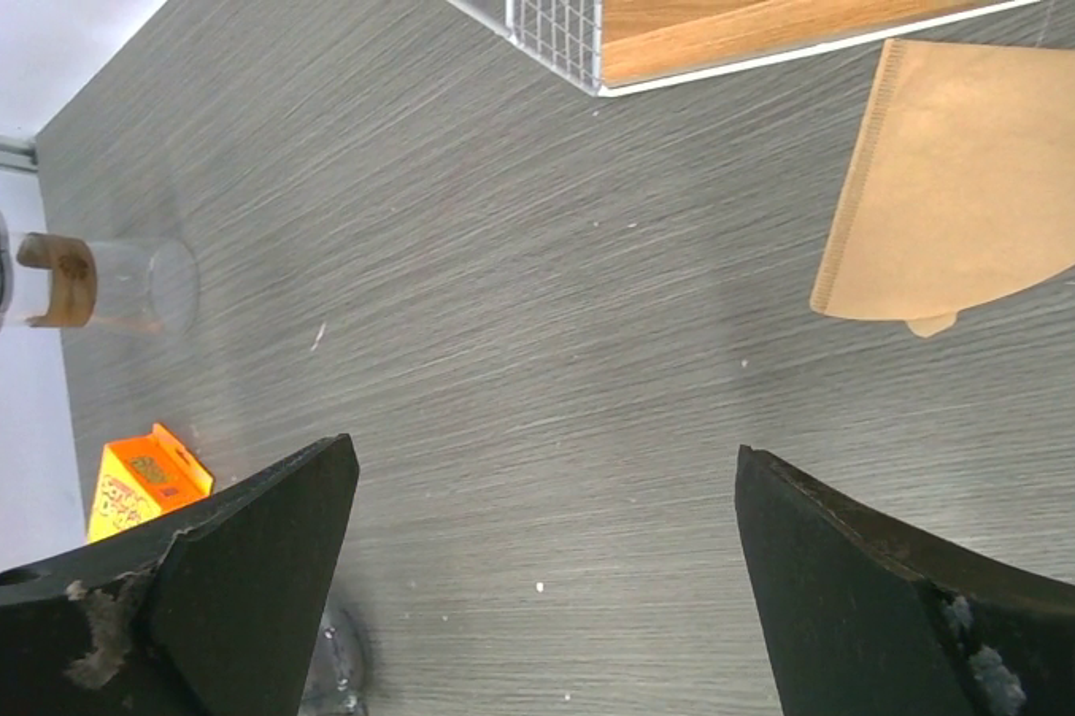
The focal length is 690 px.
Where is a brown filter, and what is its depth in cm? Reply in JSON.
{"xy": [1029, 143], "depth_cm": 25.5}
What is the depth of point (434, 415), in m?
0.432
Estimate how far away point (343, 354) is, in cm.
47.7
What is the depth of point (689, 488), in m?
0.338
